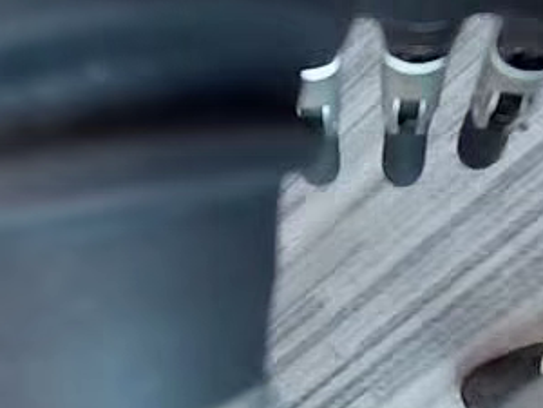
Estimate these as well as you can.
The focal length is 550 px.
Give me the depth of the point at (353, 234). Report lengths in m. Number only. 0.633
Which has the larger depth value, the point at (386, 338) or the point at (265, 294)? point at (386, 338)
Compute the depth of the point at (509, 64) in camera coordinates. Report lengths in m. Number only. 0.120
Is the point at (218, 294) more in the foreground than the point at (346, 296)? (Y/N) Y
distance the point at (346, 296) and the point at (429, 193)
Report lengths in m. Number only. 0.148
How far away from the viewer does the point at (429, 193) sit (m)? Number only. 0.605
